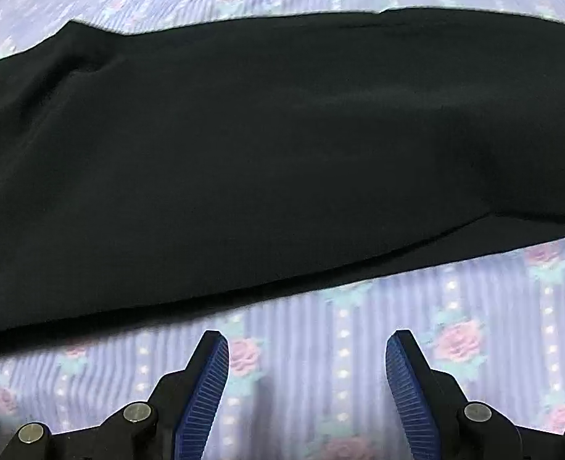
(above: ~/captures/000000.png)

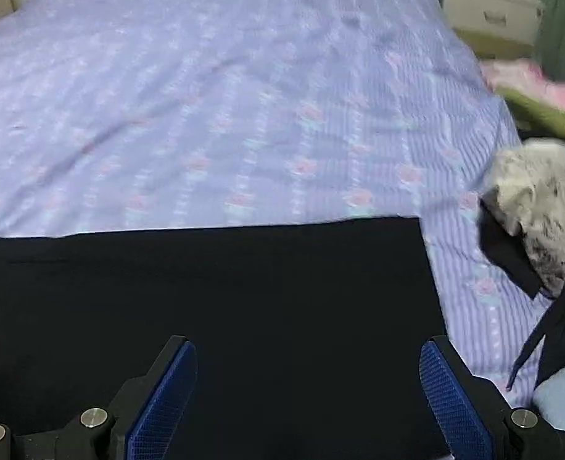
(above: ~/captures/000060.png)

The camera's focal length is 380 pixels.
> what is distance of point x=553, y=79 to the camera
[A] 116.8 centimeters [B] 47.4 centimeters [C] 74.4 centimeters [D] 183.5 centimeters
A
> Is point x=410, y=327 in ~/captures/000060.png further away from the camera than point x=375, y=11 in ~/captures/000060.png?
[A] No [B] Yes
A
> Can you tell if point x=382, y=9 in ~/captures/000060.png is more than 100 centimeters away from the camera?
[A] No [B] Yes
A
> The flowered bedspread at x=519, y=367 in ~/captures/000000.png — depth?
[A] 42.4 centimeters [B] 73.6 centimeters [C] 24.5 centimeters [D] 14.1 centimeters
D
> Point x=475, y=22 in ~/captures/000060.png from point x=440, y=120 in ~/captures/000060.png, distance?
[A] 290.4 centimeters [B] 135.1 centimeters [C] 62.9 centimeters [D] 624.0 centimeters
B
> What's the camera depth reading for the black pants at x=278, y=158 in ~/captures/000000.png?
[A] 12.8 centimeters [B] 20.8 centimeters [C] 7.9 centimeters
B
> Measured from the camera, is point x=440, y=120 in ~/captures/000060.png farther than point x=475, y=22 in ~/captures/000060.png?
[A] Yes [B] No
B
